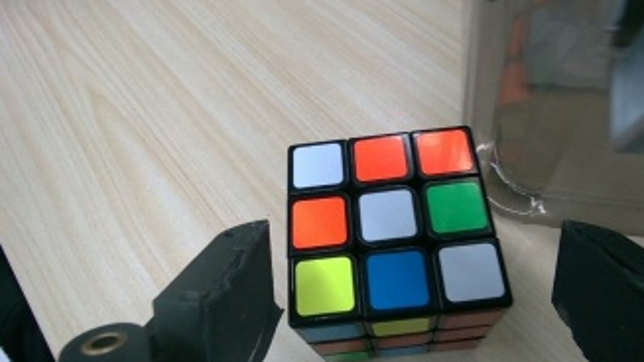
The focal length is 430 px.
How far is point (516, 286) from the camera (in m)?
0.163
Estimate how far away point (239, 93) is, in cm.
21.8
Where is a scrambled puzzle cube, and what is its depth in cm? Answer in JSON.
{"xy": [400, 284], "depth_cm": 10.8}
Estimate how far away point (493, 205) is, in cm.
17.7
